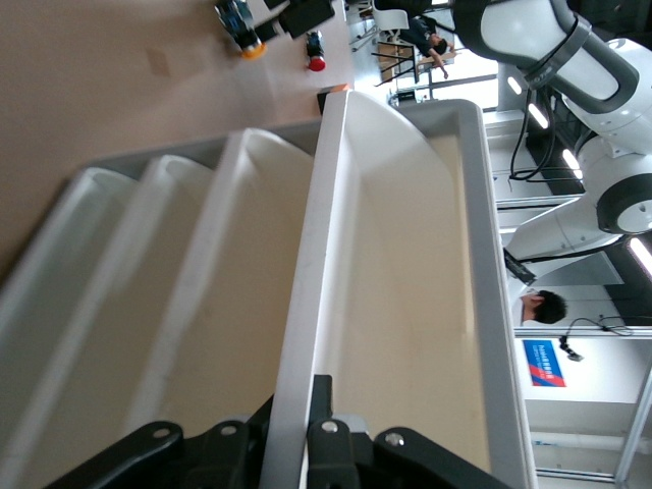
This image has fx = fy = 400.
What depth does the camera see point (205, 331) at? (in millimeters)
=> It's about 177 mm away.
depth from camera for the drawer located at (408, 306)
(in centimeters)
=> Its depth is about 21.1 cm.
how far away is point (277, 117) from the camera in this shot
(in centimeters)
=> 66.7 cm or so.
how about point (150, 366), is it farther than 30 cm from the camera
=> No
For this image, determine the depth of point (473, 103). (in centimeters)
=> 21.3 cm or so.
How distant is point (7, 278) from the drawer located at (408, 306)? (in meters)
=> It comes to 0.247 m.
